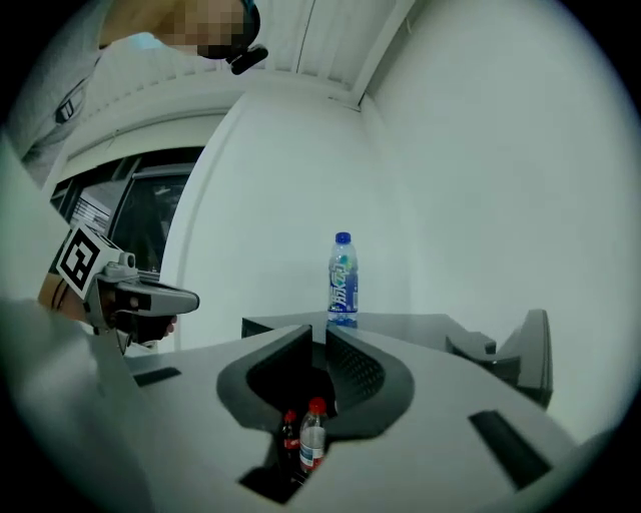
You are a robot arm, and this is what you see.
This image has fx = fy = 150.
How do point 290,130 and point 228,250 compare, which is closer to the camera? Point 228,250.
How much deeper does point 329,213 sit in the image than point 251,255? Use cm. Approx. 12.6 cm.
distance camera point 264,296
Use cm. Approx. 54.5 cm.
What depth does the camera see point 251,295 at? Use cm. Approx. 53.4 cm.
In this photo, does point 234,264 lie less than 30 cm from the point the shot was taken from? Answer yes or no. No.
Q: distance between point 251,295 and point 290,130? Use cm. Approx. 96.7 cm.
